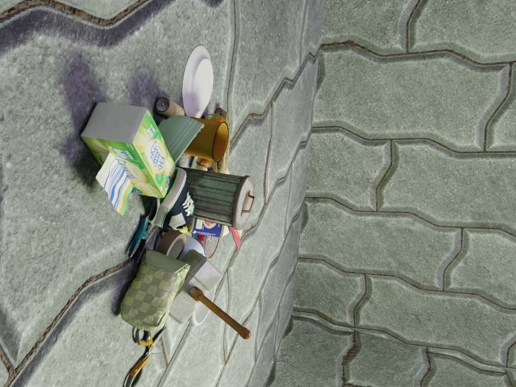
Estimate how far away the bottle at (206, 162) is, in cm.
131.9
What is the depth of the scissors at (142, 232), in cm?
109.5
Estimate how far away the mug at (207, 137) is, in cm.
124.2
